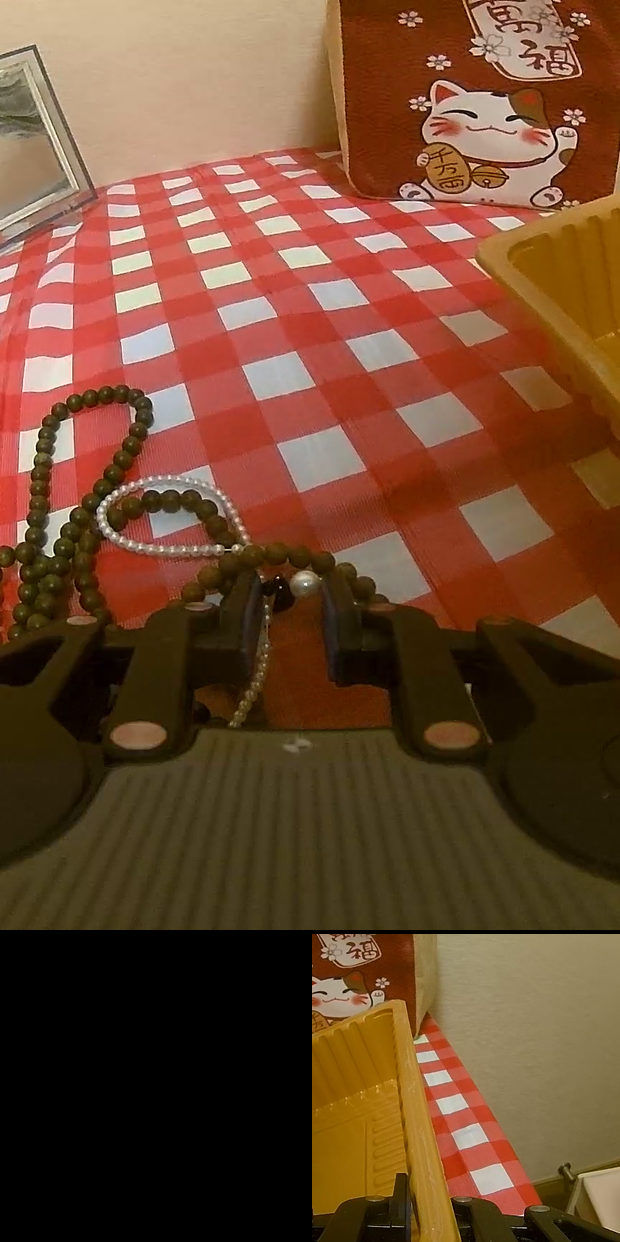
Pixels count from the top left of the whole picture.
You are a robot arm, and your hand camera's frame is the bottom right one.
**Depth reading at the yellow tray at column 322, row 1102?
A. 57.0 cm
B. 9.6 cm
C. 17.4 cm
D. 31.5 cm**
D

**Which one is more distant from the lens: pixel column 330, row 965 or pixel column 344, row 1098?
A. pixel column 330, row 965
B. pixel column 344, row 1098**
A

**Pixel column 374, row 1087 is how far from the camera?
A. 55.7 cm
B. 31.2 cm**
B

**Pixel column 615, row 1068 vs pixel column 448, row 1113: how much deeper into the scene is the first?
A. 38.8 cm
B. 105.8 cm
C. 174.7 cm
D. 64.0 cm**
D

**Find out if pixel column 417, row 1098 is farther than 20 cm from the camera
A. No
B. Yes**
A

